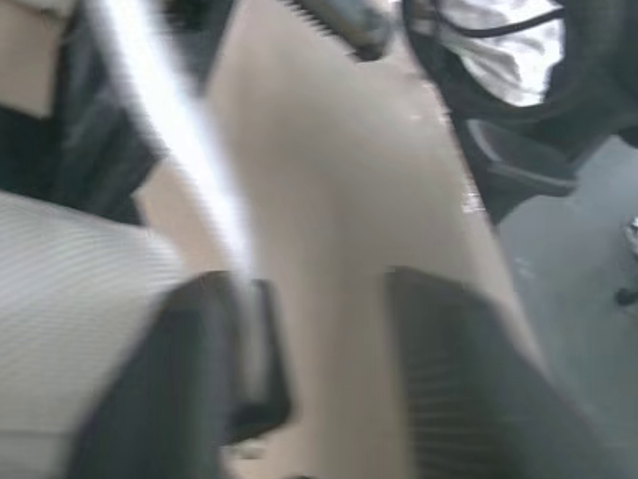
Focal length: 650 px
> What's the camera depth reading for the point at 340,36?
Roughly 18.2 cm.
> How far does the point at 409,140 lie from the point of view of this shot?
Roughly 34.9 cm.
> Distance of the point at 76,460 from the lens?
Roughly 6.1 cm.
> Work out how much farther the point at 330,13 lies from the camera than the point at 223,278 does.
Roughly 8.2 cm.
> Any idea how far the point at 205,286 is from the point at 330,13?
Roughly 11.0 cm.
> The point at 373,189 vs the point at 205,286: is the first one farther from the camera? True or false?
True.
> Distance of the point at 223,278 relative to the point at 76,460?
Roughly 3.6 cm.
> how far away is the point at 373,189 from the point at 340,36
Roughly 12.3 cm.
